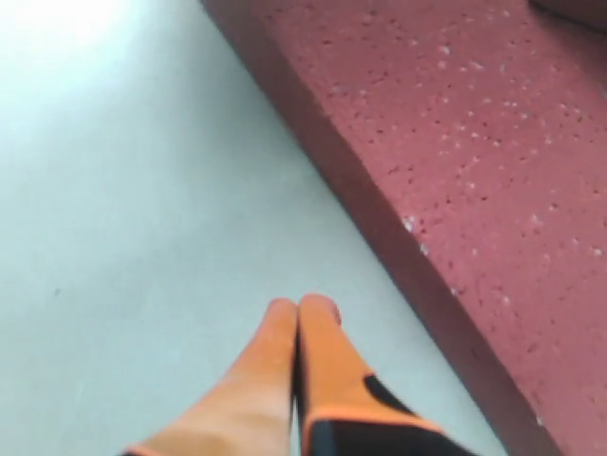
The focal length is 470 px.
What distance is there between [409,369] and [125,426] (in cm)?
10.6

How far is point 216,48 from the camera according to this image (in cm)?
19.0

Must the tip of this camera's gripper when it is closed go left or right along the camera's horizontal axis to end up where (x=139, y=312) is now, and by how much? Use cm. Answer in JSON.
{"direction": "left", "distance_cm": 5.9}

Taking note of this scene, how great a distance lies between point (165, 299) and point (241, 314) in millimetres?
29

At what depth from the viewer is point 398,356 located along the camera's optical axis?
0.181m

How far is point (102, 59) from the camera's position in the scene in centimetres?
18.4

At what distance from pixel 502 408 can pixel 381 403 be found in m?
0.112

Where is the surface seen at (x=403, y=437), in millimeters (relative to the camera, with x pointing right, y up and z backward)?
(14, -31, -63)

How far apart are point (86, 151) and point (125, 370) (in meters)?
0.082

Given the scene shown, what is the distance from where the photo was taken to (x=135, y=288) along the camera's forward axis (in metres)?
0.174

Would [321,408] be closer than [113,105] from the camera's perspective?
Yes

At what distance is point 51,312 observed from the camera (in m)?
0.170

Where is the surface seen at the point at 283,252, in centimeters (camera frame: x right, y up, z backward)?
(-0.7, -1.7, -18.1)

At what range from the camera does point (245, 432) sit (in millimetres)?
63

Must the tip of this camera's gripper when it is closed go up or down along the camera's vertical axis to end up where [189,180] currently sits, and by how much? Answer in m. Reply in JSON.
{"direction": "up", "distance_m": 0.042}

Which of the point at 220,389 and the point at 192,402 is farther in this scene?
the point at 192,402

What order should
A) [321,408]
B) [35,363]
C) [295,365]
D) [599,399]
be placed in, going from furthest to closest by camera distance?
[35,363] > [599,399] > [295,365] > [321,408]

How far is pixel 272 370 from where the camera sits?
0.082m

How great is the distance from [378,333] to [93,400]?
107 millimetres

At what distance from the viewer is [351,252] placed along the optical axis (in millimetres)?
184

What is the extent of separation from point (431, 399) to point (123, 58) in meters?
0.178

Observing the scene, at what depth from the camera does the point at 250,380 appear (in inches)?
3.09

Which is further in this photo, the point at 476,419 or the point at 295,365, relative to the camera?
the point at 476,419

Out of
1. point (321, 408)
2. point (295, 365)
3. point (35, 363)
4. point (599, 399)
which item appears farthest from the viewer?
point (35, 363)

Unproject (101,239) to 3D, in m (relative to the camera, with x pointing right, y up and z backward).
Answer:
(-0.075, -0.012, -0.175)

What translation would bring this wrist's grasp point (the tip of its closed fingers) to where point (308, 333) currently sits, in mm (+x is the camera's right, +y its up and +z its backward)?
(2, 6, 24)

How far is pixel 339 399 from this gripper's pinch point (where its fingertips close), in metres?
0.047
